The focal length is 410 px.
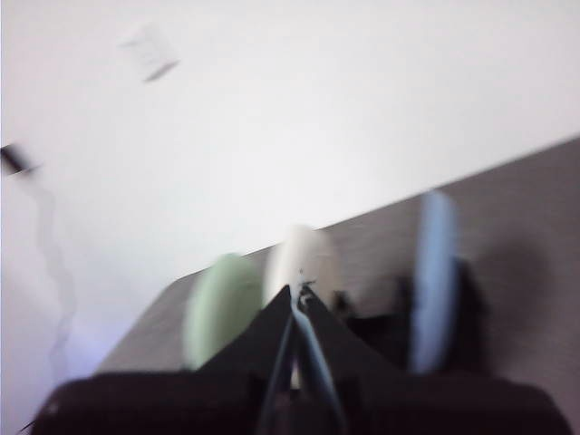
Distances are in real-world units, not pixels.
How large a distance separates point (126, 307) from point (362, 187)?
0.88m

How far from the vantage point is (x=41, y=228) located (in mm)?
1187

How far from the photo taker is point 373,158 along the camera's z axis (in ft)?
2.68

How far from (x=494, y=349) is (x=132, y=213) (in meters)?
0.92

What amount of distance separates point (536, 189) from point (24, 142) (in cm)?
113.4

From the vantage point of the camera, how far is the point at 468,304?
47.4 centimetres

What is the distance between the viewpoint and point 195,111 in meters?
0.87

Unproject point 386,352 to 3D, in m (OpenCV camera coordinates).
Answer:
(0.111, 0.169, 0.508)

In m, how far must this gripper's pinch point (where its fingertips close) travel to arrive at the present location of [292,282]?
0.31

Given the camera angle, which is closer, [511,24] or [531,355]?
[531,355]

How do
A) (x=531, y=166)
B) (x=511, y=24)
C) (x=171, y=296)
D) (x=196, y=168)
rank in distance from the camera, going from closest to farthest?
(x=511, y=24) < (x=531, y=166) < (x=196, y=168) < (x=171, y=296)

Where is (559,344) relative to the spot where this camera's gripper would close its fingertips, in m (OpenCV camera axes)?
(0.258, 0.101, 0.269)

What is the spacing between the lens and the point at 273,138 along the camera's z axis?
0.85 meters

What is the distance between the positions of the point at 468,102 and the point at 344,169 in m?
0.26

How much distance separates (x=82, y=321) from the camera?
1400 millimetres

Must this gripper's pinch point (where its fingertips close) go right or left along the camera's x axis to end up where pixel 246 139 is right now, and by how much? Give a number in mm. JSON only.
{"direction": "left", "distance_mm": 107}

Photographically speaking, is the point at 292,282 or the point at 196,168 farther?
the point at 196,168

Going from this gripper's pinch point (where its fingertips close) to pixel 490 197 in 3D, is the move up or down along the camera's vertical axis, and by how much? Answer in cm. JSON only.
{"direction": "up", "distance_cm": 5.7}

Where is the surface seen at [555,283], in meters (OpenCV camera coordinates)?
(0.293, 0.076, 0.467)

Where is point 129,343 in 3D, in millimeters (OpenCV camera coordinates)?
(-398, 303, 974)

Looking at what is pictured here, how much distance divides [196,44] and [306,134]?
0.27 meters

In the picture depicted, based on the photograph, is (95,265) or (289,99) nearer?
(289,99)

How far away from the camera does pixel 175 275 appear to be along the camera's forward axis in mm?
1159

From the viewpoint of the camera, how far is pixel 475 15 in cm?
64.0

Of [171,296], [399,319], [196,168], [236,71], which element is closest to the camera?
[399,319]

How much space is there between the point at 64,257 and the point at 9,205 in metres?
0.21

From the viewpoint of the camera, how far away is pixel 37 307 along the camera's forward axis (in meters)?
1.39
